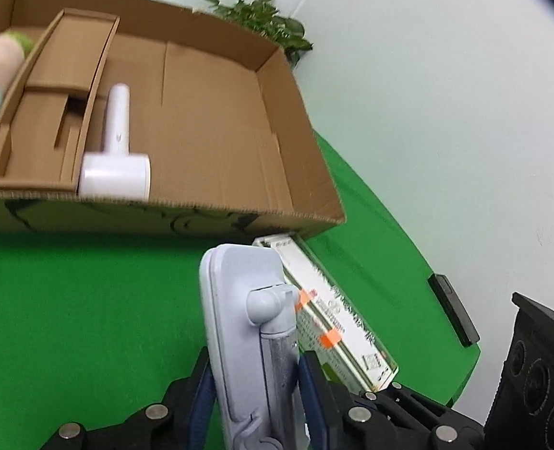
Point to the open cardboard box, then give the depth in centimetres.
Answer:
<208, 105>, 37 centimeters
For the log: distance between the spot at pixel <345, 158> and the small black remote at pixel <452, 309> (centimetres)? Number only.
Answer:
51
